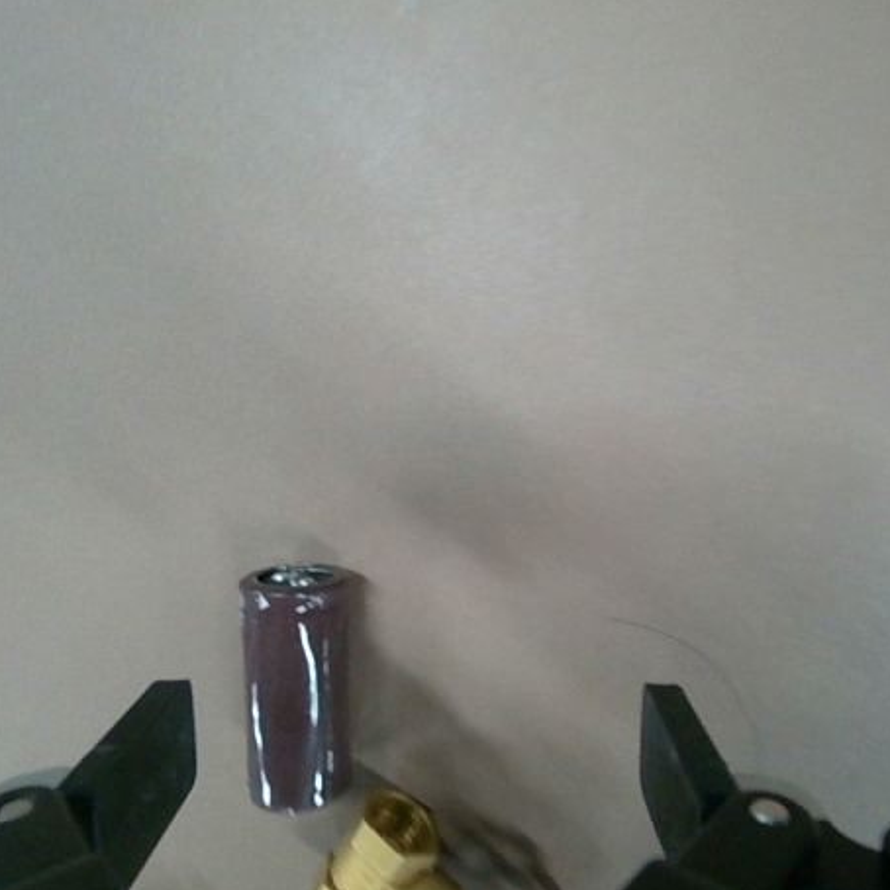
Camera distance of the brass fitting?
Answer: 8.0 inches or so.
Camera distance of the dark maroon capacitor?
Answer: 7.9 inches or so.
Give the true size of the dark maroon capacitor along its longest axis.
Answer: That's around 2.6 inches.
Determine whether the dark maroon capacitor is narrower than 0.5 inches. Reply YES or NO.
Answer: NO
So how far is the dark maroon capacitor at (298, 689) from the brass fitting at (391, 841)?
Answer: roughly 1.9 inches
